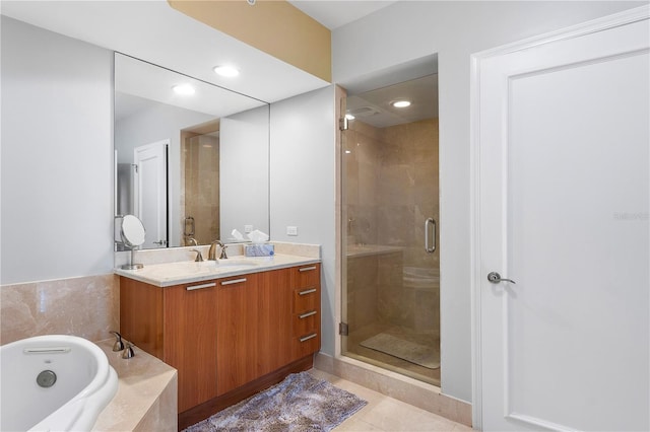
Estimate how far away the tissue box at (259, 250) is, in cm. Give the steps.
Edges: (244, 250), (274, 249)
True span ~ 24.8 cm
Span in the image = sqrt((274 - 244)**2 + (250 - 249)**2) = 30 px
Focal length ~ 340 px
Depth = focal length * true span / span in the image = 340 * 24.8 / 30 = 281.1 cm
